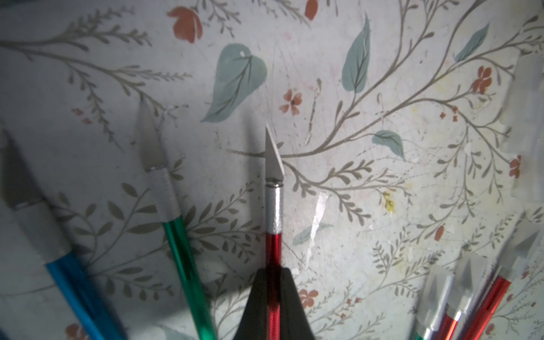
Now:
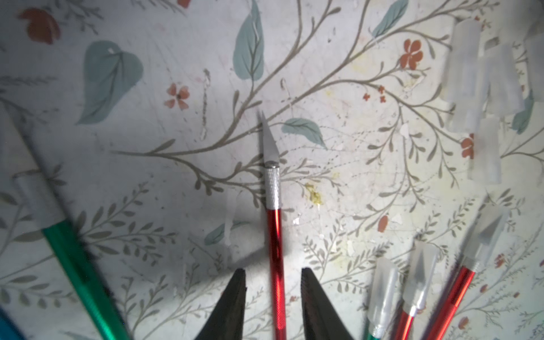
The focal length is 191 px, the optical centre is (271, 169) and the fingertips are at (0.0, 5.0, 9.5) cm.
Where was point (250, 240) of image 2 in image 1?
[331, 242]
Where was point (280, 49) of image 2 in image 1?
[381, 65]
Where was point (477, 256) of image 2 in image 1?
[514, 267]
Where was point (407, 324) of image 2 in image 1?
[451, 328]
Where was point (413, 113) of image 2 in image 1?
[476, 133]
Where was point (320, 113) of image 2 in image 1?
[404, 127]
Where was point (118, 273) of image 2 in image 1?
[214, 269]
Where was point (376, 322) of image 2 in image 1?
[427, 325]
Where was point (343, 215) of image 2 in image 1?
[409, 223]
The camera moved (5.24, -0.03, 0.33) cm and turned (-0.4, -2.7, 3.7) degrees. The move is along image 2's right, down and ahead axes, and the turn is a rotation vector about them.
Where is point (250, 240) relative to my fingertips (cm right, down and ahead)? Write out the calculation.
In image 1: (331, 242)
Lens distortion: small
With the camera's turn undone = (331, 242) rotated by (0.4, 2.7, -3.7) degrees = (346, 237)
Shift in x = 346 - 250 = 96 px
Pixels from centre = 346 - 271 = 75 px
Depth = (focal length × move right - pixels from centre × move ahead) / shift = (191 × 5.24 - 75 × 0.33) / 96 = (1000.84 - 24.75) / 96 = 976.09 / 96 = 10.2 cm
Right of the camera ≈ -1.1 cm
Down from the camera ≈ 3.6 cm
Offset = (right, down, depth) - fingertips = (-1.1, 3.6, 10.2) - (0.0, 5.0, 9.5) = (-1.1, -1.4, 0.7) cm
Is that point where the fingertips would close? maybe
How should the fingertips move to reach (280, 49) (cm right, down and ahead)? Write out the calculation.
In image 1: (381, 65)
Lens distortion: small
With the camera's turn undone = (381, 65) rotated by (0.4, 2.7, -3.7) degrees = (386, 53)
Shift in x = 386 - 280 = 106 px
Pixels from centre = 386 - 271 = 115 px
Depth = (focal length × move right - pixels from centre × move ahead) / shift = (191 × 5.24 - 115 × 0.33) / 106 = (1000.84 - 37.95) / 106 = 962.89 / 106 = 9.1 cm
Right of the camera ≈ 0.4 cm
Down from the camera ≈ -5.4 cm
Offset = (right, down, depth) - fingertips = (0.4, -5.4, 9.1) - (0.0, 5.0, 9.5) = (0.4, -10.4, -0.4) cm
Is that point where the fingertips would close? no
